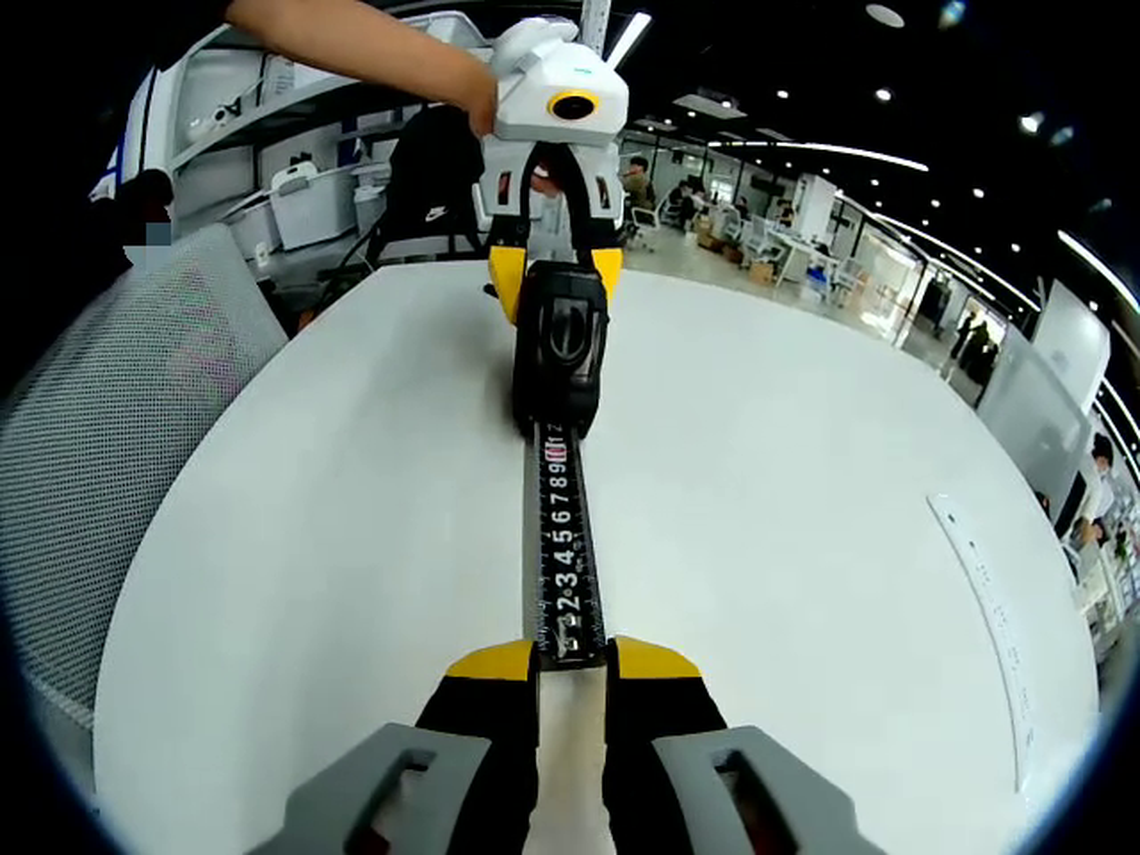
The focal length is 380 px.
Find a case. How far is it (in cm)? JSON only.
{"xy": [561, 348], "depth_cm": 18.1}
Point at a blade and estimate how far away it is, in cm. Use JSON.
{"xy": [565, 563], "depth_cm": 14.0}
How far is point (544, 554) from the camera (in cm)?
14.1
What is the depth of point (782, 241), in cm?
348.4
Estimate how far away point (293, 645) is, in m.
0.105
